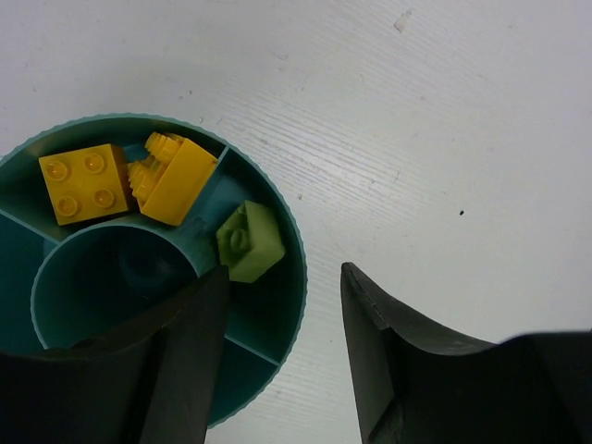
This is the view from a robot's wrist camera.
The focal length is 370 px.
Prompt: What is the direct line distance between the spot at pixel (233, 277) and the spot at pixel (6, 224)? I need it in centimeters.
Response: Approximately 10.9 cm.

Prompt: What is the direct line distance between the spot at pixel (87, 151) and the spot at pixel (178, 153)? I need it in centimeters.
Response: Approximately 5.9 cm.

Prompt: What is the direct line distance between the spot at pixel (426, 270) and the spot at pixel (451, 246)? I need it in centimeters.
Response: Approximately 2.8 cm.

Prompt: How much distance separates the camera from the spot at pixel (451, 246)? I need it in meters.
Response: Its depth is about 0.289 m.

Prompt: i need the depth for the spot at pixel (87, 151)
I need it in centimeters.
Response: About 16.5 cm from the camera.

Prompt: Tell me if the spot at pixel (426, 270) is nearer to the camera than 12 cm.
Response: no

